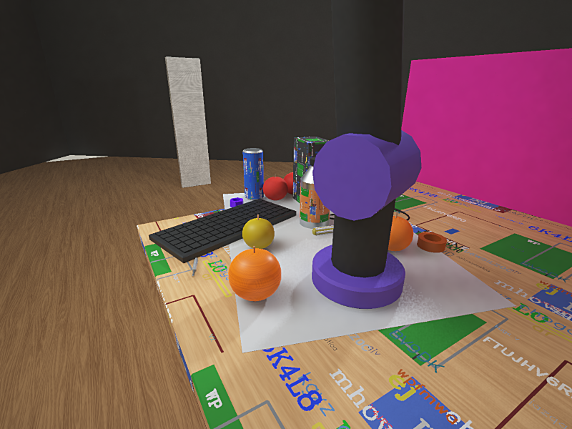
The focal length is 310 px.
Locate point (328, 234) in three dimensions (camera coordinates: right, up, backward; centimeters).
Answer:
(9.0, -4.3, -64.9)

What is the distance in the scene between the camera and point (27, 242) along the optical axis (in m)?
1.979

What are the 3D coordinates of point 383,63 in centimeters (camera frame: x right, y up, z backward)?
(11.0, 17.0, -34.7)

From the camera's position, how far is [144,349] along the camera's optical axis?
118.7cm

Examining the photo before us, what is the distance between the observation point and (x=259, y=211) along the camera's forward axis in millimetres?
719

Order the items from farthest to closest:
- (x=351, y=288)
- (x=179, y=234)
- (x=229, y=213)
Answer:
(x=229, y=213), (x=179, y=234), (x=351, y=288)

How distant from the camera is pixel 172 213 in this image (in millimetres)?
2453

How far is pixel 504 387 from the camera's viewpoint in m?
0.322

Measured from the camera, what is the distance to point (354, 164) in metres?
0.371

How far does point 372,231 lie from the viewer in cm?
41.5

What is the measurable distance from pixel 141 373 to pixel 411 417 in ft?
3.545

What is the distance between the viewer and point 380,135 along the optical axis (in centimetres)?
37.1

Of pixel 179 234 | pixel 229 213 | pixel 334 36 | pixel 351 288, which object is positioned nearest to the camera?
pixel 334 36

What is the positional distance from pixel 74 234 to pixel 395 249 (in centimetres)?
223.9

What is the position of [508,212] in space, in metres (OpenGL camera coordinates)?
(0.559, 0.004, -0.775)

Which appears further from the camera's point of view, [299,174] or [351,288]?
[299,174]

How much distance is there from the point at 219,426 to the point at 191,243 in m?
0.343

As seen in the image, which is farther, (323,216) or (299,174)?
(299,174)

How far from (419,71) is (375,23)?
724 millimetres

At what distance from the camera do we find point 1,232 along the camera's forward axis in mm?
2109

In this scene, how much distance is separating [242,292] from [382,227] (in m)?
0.209

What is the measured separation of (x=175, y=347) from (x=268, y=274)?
38.61 inches
